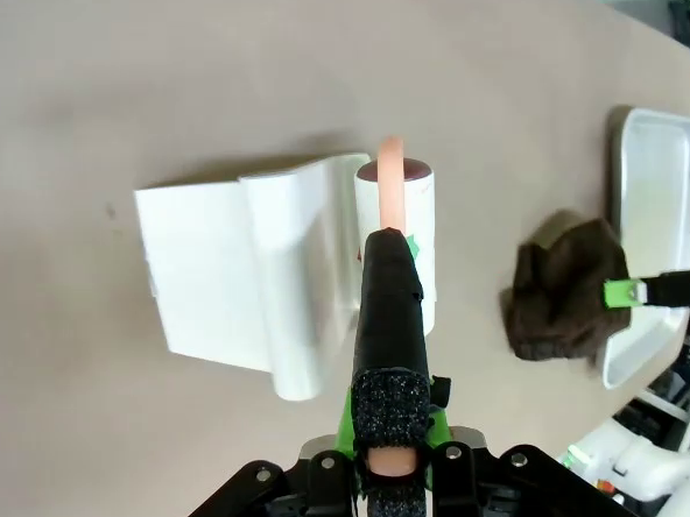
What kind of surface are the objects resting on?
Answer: They are on a plain beige tabletop.
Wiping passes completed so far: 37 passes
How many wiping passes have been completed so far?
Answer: 37 passes
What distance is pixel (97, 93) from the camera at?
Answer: ~19.9 centimetres
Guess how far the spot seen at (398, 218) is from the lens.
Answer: ~17.8 centimetres
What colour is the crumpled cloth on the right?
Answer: dark brown
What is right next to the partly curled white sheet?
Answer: a white cylinder
